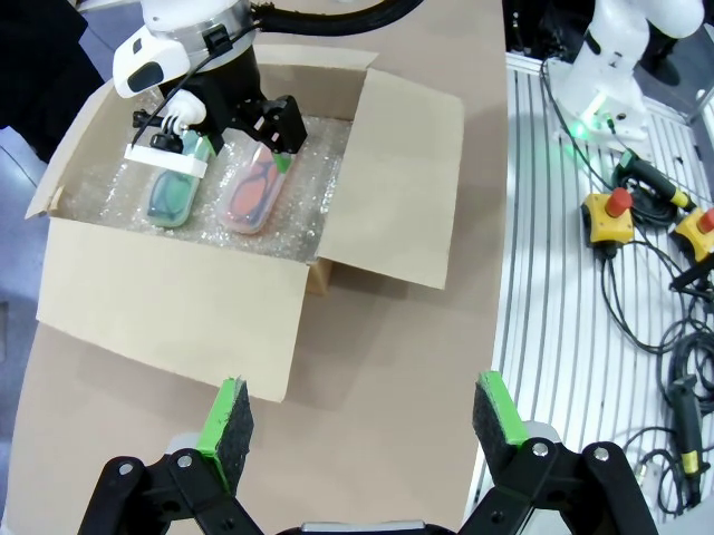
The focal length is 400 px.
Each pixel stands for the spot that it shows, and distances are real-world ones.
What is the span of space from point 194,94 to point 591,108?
74.0 cm

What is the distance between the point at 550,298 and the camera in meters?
0.594

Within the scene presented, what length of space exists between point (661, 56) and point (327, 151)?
2.442 metres

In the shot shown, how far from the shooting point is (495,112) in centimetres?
54.3

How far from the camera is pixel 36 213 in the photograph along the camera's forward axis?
16.04 inches

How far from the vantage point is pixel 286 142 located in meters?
0.394

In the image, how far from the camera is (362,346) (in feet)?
1.416

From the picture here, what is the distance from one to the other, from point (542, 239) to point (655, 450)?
1.349ft

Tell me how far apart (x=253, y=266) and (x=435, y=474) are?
0.279 metres

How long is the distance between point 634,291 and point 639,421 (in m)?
0.226

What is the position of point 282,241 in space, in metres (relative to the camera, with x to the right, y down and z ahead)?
(-0.087, -0.038, 0.471)

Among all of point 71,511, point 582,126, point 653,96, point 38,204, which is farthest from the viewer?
point 653,96

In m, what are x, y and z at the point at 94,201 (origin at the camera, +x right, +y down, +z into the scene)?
(-0.362, -0.100, 0.472)

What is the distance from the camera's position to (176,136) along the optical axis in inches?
12.20

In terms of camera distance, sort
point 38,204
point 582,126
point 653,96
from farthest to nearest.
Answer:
point 653,96
point 582,126
point 38,204

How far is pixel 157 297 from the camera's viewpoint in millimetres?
369

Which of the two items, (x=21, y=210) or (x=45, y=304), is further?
(x=21, y=210)

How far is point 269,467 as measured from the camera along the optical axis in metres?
0.388

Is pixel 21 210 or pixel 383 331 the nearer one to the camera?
pixel 383 331

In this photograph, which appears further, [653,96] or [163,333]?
[653,96]

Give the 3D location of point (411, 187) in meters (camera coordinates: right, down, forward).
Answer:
(0.054, -0.085, 0.391)

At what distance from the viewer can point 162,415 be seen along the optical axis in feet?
1.341

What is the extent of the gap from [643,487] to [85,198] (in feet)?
3.077
